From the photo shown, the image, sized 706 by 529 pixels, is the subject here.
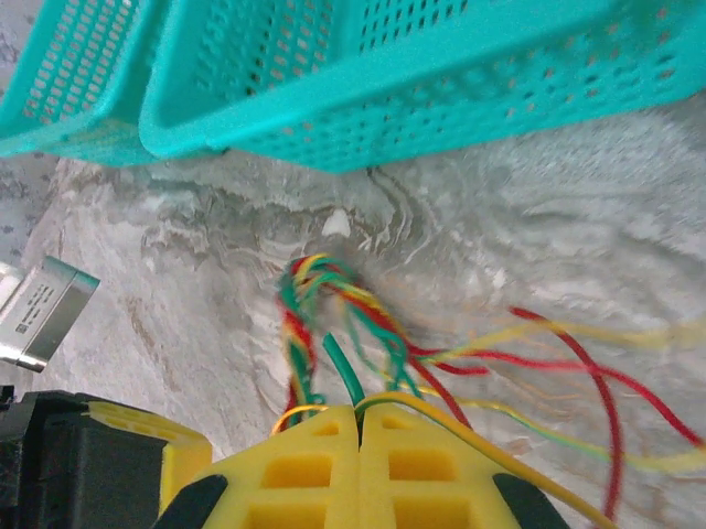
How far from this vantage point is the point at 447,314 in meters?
0.20

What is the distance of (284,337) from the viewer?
0.834ft

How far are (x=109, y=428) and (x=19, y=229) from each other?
0.58 m

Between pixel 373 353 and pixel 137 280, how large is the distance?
9.99 inches

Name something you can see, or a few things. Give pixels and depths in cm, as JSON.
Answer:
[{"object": "twisted knot", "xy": [303, 281], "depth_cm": 25.3}]

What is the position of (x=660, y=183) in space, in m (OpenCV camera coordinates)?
(0.120, -0.032, 0.168)

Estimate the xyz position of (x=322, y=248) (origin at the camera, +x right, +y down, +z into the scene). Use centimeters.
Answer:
(-1.9, -1.0, 26.0)

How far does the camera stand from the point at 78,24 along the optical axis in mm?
435

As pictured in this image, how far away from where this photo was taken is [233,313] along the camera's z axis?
11.39 inches

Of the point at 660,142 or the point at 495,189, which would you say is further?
the point at 495,189

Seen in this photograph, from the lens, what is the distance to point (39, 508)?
0.16 metres

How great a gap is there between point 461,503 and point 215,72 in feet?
0.77

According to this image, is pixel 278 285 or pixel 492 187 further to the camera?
pixel 278 285

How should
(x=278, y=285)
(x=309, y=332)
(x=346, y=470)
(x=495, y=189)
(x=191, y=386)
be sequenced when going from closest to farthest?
(x=346, y=470)
(x=495, y=189)
(x=309, y=332)
(x=278, y=285)
(x=191, y=386)

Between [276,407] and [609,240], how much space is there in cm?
18.8

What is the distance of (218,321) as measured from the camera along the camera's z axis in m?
0.30

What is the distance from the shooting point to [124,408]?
0.716 ft

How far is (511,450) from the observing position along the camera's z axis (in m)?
0.17
